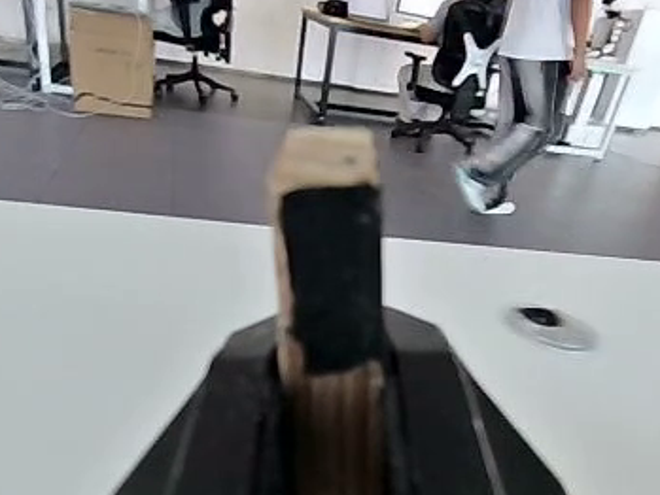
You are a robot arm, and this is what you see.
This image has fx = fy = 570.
The surface at x=573, y=365 lies at roughly 37.5 centimeters from the camera.
The camera sees the surface at x=104, y=356 at a depth of 30.6 centimeters.
From the lens, the surface at x=451, y=403 is about 6.6 centimeters away.
The actual distance between the surface at x=394, y=367 and the surface at x=34, y=286 is close to 34.4 centimeters.
The range from the camera to the surface at x=570, y=376 is 36.2 centimeters.
The distance from the surface at x=104, y=356 to the surface at x=451, y=403 is 28.0 centimeters.
The image puts the surface at x=490, y=339 at a depth of 38.7 centimeters.
